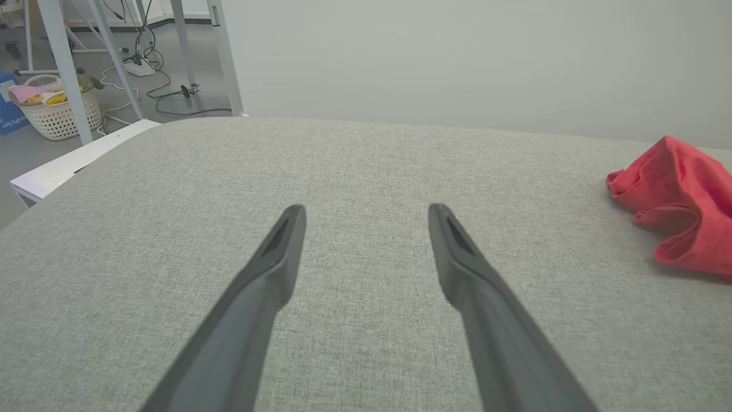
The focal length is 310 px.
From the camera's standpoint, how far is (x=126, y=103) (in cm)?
123.4

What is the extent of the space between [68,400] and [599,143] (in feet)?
1.761

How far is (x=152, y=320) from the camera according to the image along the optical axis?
7.09 inches

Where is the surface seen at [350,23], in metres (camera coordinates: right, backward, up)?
(-0.027, -0.527, 0.322)

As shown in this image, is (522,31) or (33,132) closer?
(522,31)

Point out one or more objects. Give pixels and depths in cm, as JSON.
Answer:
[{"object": "white basket", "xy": [59, 112], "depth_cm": 97.4}, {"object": "garment", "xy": [691, 216], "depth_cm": 21.1}]

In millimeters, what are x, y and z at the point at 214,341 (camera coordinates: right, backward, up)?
(-30, -60, -27)

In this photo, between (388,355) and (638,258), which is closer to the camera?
(388,355)

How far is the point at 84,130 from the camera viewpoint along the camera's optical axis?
0.848 m

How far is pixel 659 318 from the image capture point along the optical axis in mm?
190

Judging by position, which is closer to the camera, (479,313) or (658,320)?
(479,313)

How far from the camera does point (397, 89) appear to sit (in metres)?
0.592

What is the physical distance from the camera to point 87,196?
0.895ft

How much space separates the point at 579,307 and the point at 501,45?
18.86 inches

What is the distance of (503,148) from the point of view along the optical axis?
1.159ft

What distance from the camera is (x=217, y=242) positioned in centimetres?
22.6

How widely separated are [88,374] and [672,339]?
32.9 cm

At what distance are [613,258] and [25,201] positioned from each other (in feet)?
3.207
